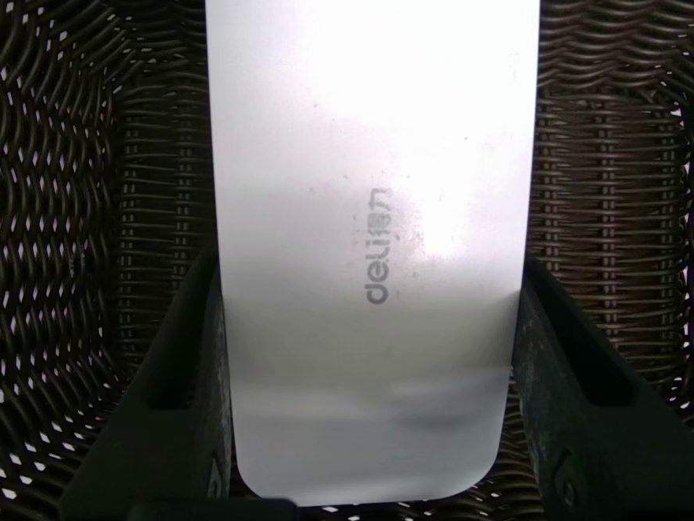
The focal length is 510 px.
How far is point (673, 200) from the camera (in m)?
0.205
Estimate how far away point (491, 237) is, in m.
0.109
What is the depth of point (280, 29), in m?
0.099
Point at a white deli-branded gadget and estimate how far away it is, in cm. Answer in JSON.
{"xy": [372, 76], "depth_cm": 10.1}
